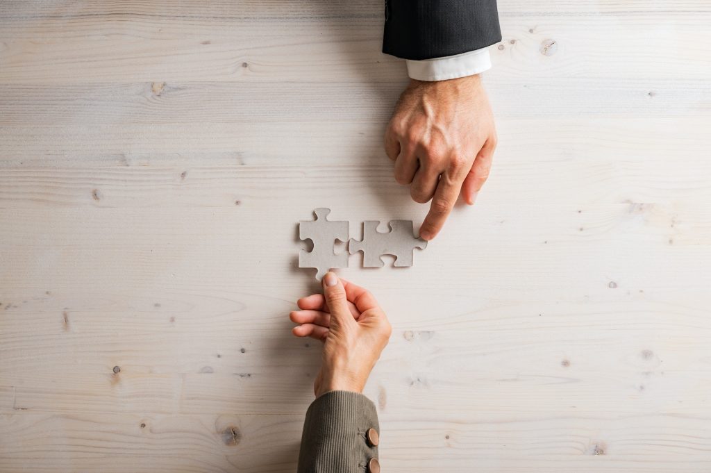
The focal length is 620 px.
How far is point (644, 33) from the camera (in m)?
0.710
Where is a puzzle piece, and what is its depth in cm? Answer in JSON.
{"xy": [387, 243], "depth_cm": 70.0}
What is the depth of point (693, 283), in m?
0.710
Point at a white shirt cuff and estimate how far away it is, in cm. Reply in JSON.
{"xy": [450, 66], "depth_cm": 65.4}
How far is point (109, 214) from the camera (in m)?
0.705
